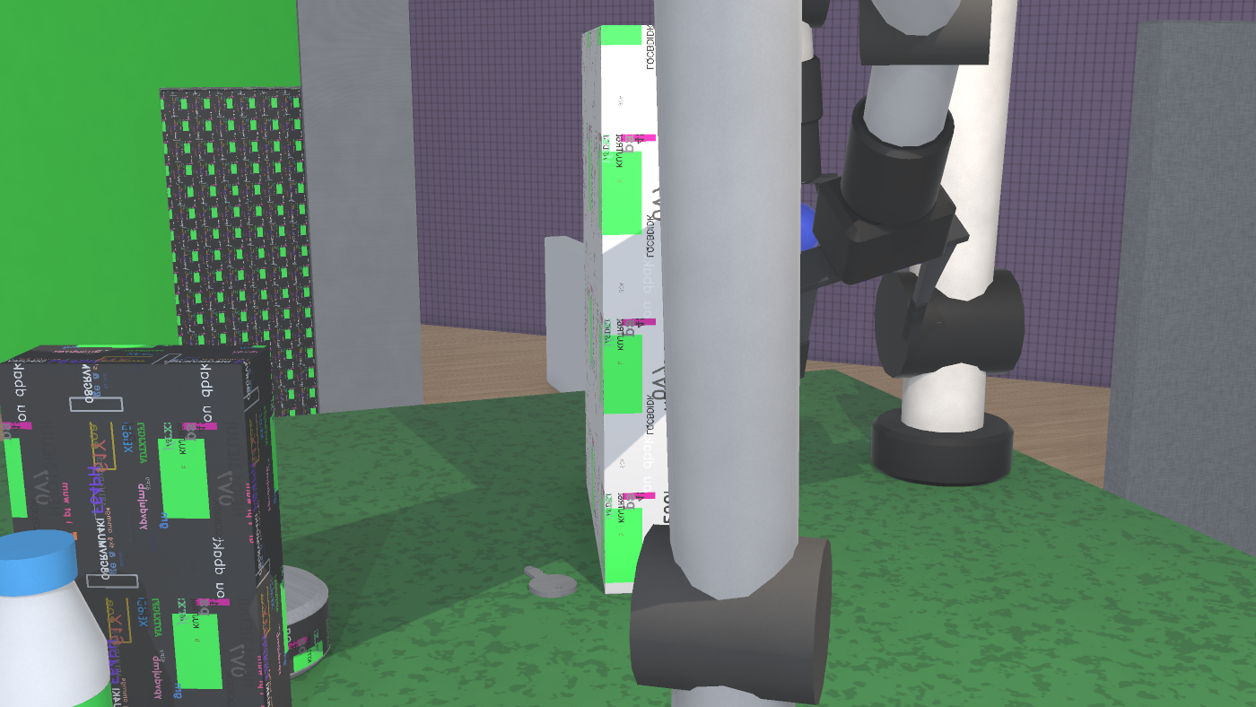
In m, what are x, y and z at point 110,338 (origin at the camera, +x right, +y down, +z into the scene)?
(-1.542, -0.044, 3.974)

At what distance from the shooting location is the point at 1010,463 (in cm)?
96.7

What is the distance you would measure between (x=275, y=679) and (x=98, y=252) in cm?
364.2

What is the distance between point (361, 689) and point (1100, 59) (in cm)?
353.8

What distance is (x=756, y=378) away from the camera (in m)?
0.38

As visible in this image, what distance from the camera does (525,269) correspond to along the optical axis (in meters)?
4.63

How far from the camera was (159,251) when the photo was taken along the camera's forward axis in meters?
4.12

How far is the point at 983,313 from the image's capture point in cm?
93.2

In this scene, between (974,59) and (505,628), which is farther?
(505,628)

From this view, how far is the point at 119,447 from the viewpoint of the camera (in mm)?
529

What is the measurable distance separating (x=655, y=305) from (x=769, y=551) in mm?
330

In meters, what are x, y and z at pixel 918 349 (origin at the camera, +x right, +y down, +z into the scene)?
(0.203, -0.003, 0.931)

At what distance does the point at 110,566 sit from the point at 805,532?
45.2 cm

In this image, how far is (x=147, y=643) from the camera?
0.55 metres

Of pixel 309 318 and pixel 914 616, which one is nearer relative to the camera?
pixel 914 616

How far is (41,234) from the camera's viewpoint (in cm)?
371.3

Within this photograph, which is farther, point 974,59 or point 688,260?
point 974,59
